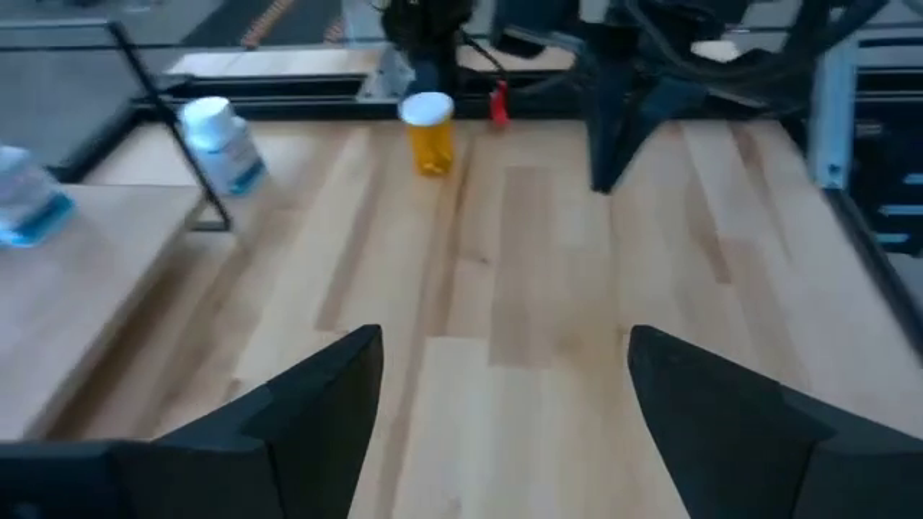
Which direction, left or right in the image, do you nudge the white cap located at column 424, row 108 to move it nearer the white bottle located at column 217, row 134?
Left.

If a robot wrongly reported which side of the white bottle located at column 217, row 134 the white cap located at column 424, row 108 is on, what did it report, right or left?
Left.

